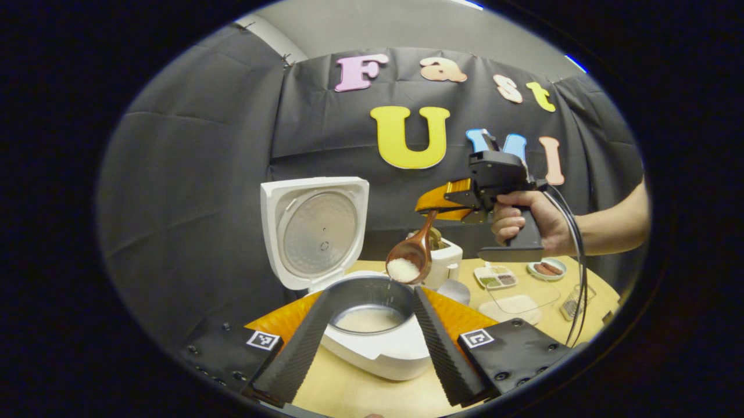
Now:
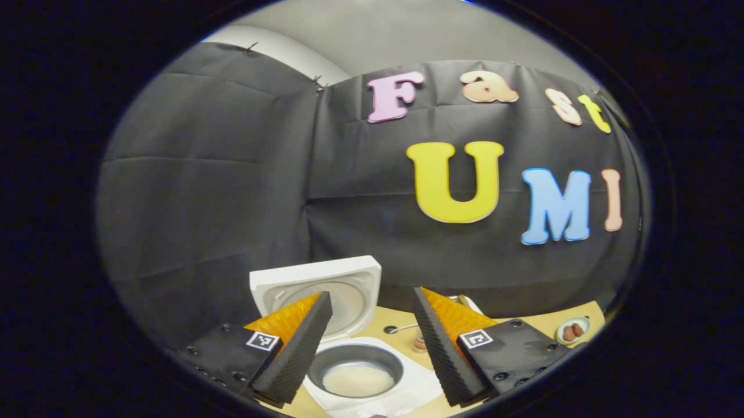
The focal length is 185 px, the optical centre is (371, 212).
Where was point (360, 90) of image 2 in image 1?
[328, 66]
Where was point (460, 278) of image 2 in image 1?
[420, 219]
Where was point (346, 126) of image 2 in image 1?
[312, 94]
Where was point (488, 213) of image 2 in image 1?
[438, 161]
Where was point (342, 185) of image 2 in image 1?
[308, 143]
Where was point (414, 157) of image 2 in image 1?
[377, 116]
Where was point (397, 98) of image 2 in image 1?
[363, 74]
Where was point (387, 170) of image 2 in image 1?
[351, 127]
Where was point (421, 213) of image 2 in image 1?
[382, 161]
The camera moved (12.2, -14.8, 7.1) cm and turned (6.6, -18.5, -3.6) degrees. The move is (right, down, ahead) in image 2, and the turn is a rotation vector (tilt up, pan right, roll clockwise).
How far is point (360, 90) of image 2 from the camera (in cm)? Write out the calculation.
Match in image 1: (328, 66)
Lens distortion: too large to triangulate
Depth by eye ≈ 76.8 cm
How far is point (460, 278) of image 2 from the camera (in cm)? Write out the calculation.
Match in image 1: (420, 219)
Lens distortion: too large to triangulate
Depth by eye ≈ 62.0 cm
